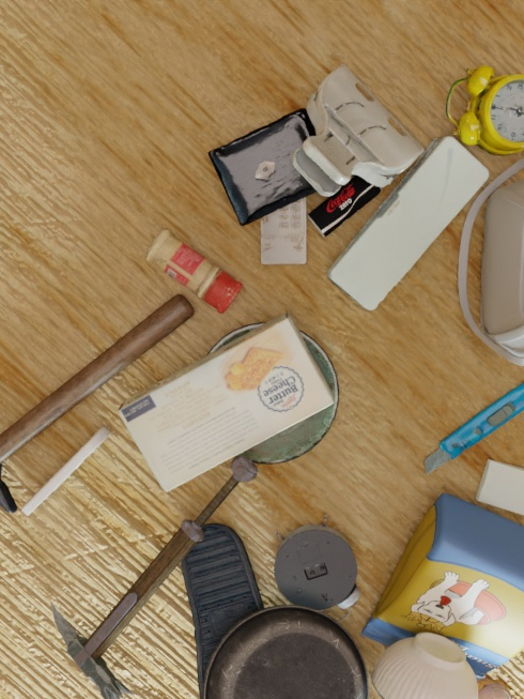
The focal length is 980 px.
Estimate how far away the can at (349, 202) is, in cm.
106.4
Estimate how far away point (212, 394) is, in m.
1.018
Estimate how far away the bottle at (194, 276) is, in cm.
107.4
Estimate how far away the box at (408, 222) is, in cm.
106.1
